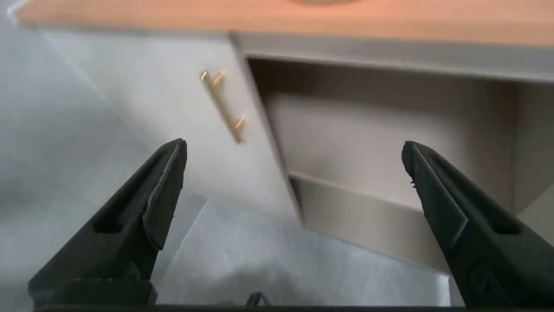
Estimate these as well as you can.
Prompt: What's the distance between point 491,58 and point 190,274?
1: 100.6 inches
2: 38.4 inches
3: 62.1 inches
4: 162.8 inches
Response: 2

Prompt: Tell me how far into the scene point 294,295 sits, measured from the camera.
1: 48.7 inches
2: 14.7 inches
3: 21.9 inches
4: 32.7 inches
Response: 4

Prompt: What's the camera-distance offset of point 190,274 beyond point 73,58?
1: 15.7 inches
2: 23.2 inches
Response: 1

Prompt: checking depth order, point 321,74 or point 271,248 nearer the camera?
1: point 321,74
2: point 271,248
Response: 1

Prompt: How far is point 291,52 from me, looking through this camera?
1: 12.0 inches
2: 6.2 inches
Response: 1

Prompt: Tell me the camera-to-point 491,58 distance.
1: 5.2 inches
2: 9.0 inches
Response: 2

